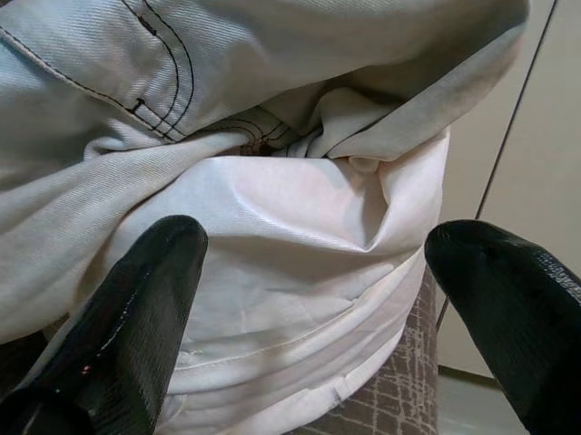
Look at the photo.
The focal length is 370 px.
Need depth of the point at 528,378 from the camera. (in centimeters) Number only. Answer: 7.0
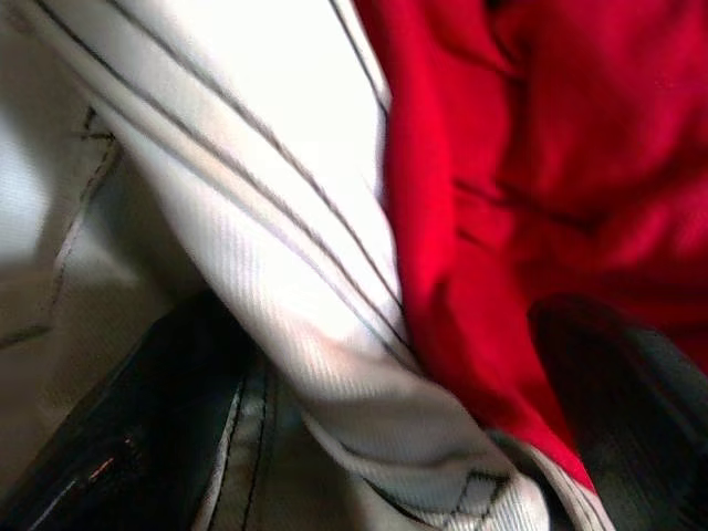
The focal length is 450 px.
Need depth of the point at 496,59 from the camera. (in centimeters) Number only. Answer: 10.9
